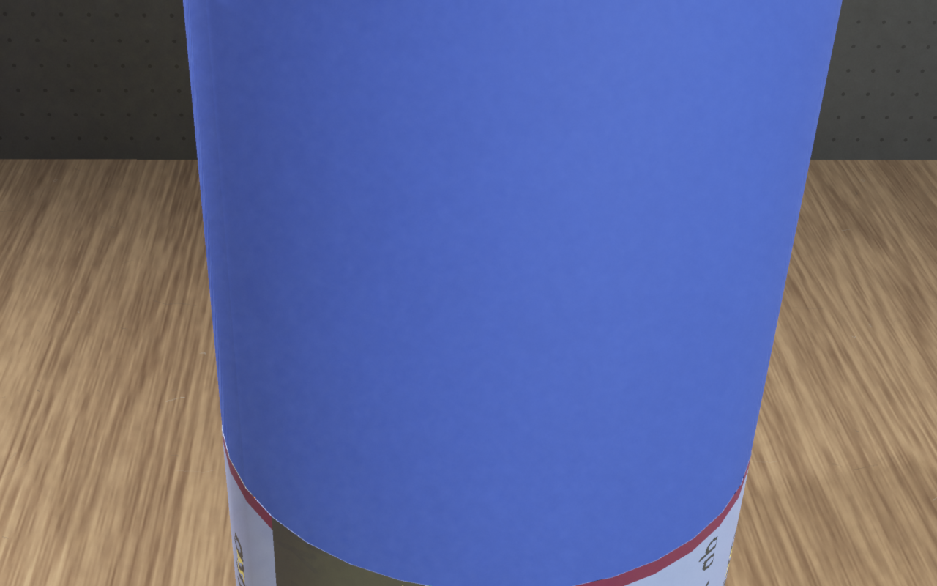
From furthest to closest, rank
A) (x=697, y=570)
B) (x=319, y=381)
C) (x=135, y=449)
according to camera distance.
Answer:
1. (x=135, y=449)
2. (x=697, y=570)
3. (x=319, y=381)

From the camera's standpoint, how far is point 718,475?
183 mm

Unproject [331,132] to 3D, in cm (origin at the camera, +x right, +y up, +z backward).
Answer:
(-1.5, 1.8, -14.3)

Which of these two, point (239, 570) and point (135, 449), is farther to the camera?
point (135, 449)

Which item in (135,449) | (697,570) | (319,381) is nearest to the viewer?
(319,381)

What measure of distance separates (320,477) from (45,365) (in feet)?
1.083

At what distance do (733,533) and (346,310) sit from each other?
0.087 metres

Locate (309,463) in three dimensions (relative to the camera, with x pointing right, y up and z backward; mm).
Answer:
(-22, -23, -173)

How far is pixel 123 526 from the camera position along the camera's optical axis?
0.403 meters

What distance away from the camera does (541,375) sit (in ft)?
0.510

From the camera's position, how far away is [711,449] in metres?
0.177

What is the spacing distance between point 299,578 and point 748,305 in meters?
0.077

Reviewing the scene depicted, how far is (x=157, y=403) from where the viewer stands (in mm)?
456

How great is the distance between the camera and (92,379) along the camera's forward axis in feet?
1.533

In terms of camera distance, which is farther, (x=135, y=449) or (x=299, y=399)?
(x=135, y=449)

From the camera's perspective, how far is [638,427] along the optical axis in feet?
0.539

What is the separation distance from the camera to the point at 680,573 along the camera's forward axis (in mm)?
188

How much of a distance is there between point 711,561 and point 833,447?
27.0 centimetres

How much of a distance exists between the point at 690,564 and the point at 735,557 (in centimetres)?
22.2

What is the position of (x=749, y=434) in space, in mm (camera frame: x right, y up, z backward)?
(42, -21, -190)

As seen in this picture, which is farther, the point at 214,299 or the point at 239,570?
the point at 239,570

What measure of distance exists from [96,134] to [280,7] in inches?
19.49

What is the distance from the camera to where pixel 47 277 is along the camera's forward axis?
0.524 meters
